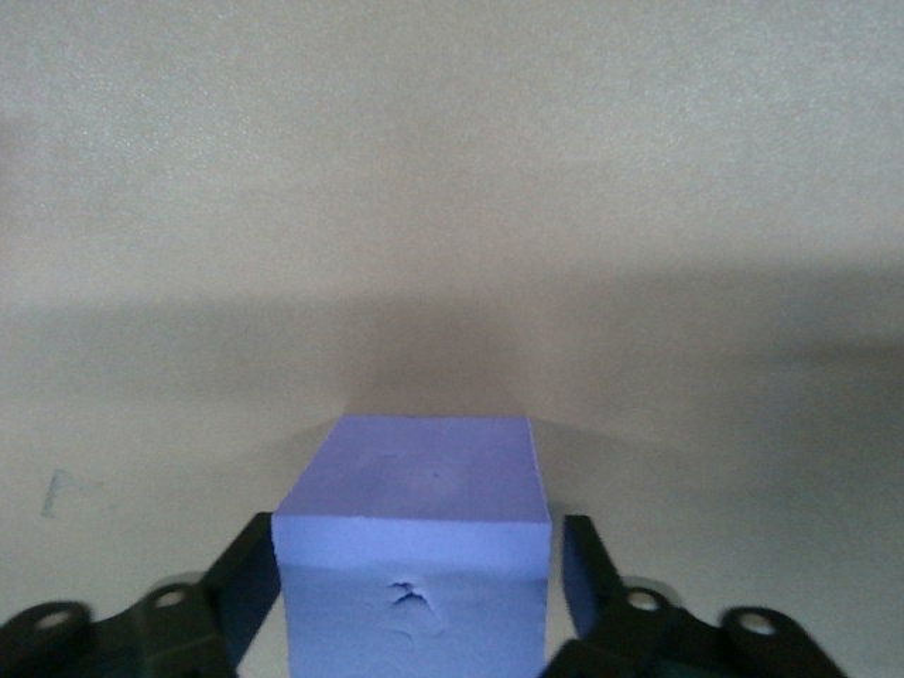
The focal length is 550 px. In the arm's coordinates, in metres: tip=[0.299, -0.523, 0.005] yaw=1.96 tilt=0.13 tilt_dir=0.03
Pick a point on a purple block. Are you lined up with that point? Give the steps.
Purple block: at (425, 480)
Spot straight below the gripper: (422, 552)
Error right in the image ≈ 0.005 m
Error up in the image ≈ 0.036 m
Image right, in the arm's axes = (cos(yaw), sin(yaw)) = (cos(1.96), sin(1.96)) = (-0.379, 0.925)
Image up, in the arm's axes = (-sin(yaw), cos(yaw)) = (-0.925, -0.379)
Move = error right · image right + error up · image up = 0.005 · (-0.379, 0.925) + 0.036 · (-0.925, -0.379) = (-0.035, -0.009) m
Target = tip + move = (0.299, -0.523) + (-0.035, -0.009) = (0.264, -0.532) m
Length of the move = √((-0.035)² + (-0.009)²) = 0.036 m
Lined up (within 0.02 m)? 0.036 ≥ 0.02, so no
